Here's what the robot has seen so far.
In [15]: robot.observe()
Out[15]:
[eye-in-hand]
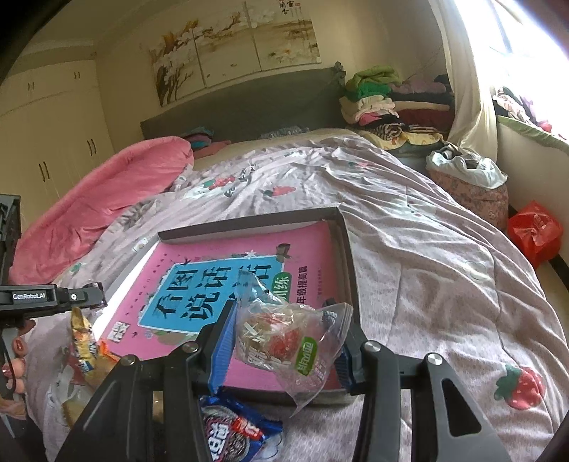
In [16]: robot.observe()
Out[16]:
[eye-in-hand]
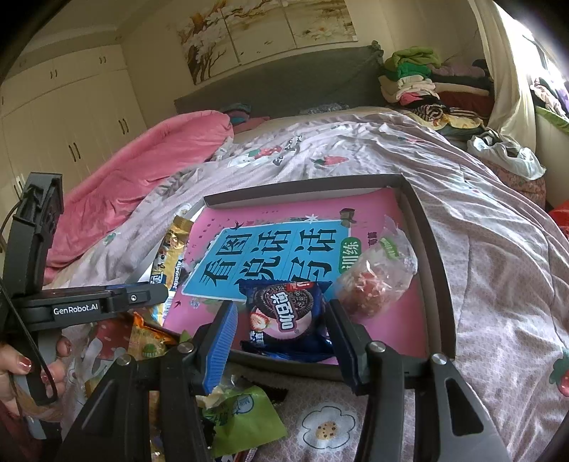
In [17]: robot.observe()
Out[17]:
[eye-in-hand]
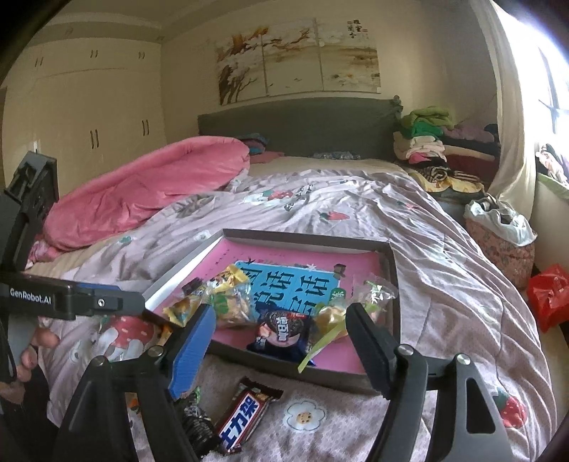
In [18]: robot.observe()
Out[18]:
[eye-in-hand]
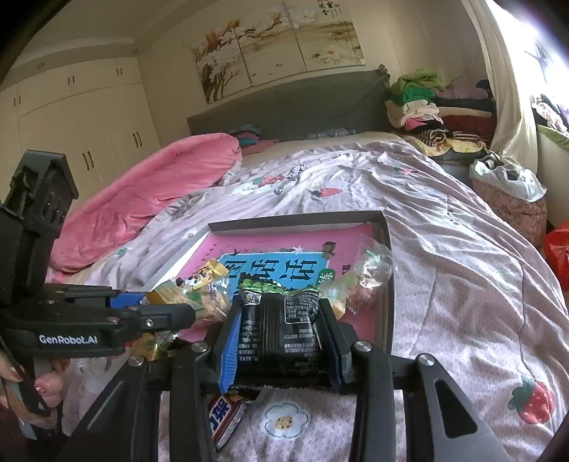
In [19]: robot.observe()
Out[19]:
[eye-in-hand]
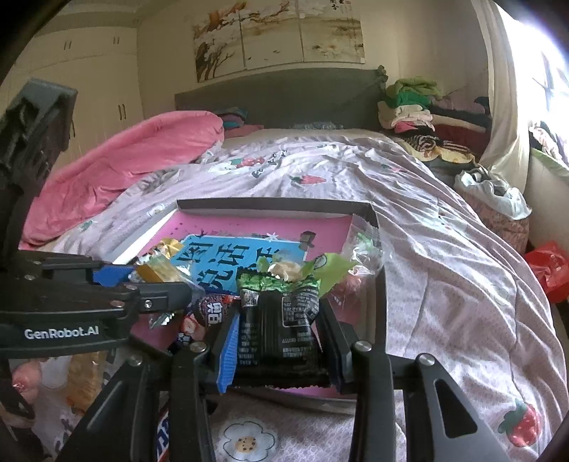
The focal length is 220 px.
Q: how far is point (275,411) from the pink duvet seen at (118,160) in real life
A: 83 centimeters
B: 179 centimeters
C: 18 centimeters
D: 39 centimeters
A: A
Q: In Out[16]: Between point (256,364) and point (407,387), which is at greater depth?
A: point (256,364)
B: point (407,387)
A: A
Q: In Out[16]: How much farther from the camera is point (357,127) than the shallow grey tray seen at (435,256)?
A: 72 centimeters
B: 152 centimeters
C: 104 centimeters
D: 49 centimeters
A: D
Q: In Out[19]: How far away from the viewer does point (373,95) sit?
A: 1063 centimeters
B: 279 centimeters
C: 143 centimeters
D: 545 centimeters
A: C
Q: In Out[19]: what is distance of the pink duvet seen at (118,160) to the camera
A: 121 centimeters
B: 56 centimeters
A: B
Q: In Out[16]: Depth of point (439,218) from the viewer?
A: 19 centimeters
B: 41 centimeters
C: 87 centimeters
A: A
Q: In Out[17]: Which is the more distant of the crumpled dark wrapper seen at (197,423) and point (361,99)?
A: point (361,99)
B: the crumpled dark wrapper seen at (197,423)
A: A
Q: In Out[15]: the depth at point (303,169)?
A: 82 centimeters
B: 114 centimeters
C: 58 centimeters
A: C
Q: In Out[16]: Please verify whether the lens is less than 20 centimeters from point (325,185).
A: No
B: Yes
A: A
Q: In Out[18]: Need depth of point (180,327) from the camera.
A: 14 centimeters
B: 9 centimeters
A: A
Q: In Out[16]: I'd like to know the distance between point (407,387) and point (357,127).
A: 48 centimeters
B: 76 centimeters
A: B
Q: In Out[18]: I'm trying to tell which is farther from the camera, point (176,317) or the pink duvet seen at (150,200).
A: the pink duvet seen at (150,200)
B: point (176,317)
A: A
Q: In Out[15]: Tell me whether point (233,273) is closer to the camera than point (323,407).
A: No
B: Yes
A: A
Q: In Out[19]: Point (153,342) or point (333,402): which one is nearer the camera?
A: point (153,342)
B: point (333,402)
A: B
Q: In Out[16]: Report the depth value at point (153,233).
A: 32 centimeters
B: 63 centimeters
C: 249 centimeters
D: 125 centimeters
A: A
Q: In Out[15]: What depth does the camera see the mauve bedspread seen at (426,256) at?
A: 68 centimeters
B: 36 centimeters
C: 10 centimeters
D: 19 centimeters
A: D
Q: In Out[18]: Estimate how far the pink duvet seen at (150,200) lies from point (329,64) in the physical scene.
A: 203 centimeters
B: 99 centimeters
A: A
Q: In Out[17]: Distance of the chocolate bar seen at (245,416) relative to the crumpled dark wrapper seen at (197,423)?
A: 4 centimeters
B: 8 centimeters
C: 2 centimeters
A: A
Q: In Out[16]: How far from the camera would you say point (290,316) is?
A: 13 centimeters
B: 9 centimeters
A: A
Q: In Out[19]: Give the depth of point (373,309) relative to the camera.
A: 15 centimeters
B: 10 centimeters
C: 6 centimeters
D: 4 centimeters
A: A
